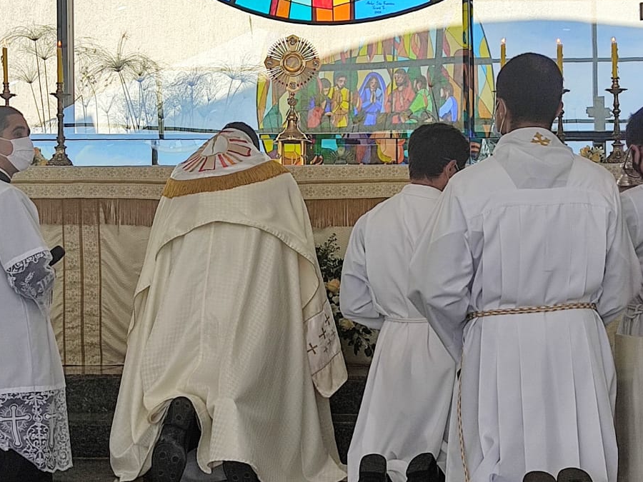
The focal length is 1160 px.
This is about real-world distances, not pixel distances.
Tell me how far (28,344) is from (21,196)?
0.64m

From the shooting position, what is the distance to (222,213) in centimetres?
527

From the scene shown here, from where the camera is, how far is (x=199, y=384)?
5.08 m

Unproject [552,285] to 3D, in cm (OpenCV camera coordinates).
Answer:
(72, 14, 364)

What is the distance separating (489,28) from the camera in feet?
29.7

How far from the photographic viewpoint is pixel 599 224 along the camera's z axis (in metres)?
3.64

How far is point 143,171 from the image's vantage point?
655 cm

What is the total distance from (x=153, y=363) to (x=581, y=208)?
2.27 m

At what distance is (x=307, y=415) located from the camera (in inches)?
205

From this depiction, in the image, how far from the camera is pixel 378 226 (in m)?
4.68

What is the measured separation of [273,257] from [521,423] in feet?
6.15

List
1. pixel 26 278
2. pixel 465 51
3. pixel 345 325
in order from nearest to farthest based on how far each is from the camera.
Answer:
pixel 26 278
pixel 345 325
pixel 465 51

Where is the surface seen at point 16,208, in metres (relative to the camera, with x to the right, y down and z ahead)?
(-1.30, -0.14, 4.91)

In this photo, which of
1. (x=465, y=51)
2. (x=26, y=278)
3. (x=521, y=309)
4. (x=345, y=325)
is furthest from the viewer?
(x=465, y=51)

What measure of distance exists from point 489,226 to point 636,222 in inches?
38.2

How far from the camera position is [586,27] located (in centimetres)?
912

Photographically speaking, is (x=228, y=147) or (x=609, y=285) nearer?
(x=609, y=285)

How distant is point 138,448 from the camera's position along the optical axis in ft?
16.7

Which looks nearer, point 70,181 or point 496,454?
point 496,454

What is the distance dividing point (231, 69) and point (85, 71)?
3.83 ft

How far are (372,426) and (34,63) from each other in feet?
19.0

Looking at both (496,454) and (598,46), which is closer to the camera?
(496,454)

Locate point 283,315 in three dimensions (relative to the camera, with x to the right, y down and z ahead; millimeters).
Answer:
(-174, 341, 5268)
